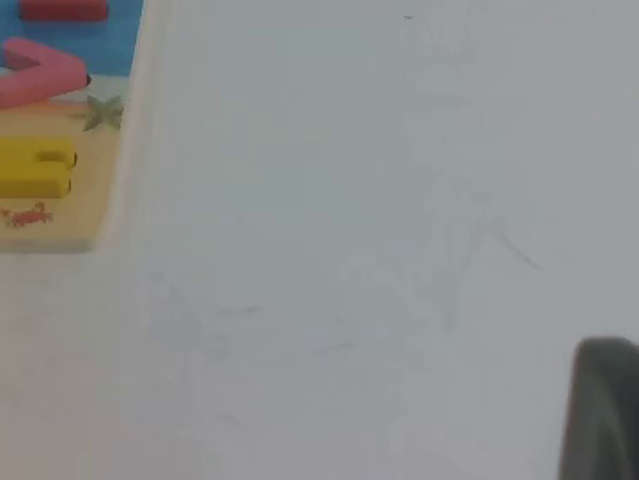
Euclidean the surface at (x=432, y=257)–the surface at (x=319, y=323) (cm): 4.3
Euclidean the surface at (x=300, y=411)–the surface at (x=16, y=98) (cm): 15.8
Euclidean the surface at (x=438, y=429)–the surface at (x=354, y=261) (cm): 6.2
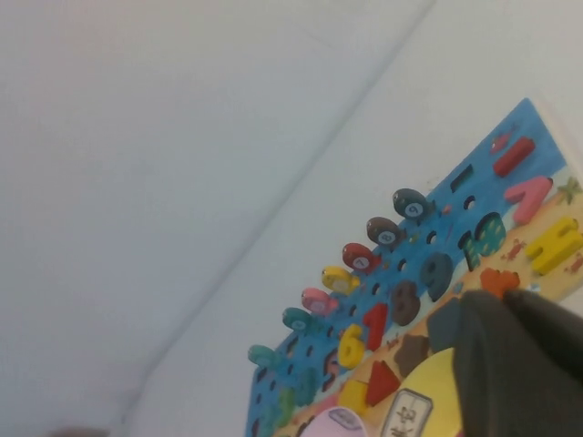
Euclidean the surface at (x=581, y=208)–the board near (x=535, y=123) (cm): 9.9
Euclidean the yellow bowl near (x=435, y=375)–the surface at (x=131, y=241) (cm): 63.2
Euclidean the surface at (x=192, y=407)–the surface at (x=529, y=210) (cm): 64.0
